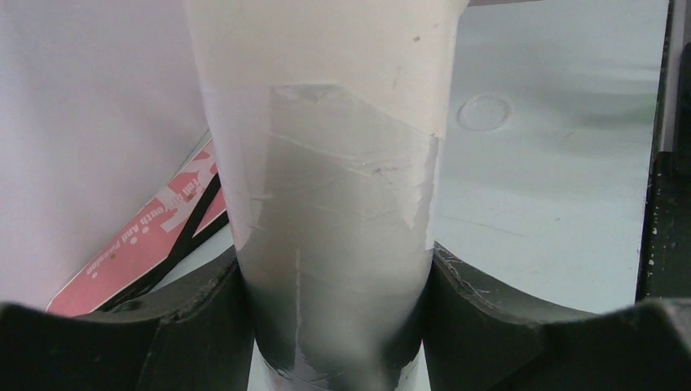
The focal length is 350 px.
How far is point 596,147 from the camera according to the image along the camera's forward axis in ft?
1.31

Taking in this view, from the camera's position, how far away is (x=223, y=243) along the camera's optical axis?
52.4 centimetres

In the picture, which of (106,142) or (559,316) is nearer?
(559,316)

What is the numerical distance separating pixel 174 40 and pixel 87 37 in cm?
14.3

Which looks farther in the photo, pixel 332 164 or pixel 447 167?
pixel 447 167

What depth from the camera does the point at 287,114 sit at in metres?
0.07

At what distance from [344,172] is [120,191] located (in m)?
0.67

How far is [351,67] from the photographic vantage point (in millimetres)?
62

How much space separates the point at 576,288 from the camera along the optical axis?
32.9cm

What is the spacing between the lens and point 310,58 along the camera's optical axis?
0.06m

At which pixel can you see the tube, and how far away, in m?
(326, 163), 0.069 m

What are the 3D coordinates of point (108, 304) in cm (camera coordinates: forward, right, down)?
(51.4, -35.5, 16.0)

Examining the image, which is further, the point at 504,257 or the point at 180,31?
the point at 180,31

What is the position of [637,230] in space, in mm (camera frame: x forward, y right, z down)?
(339, 283, 33)

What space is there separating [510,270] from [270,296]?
33.0cm

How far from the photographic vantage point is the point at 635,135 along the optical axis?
391mm

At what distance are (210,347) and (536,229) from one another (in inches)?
14.70

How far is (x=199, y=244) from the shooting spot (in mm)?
536
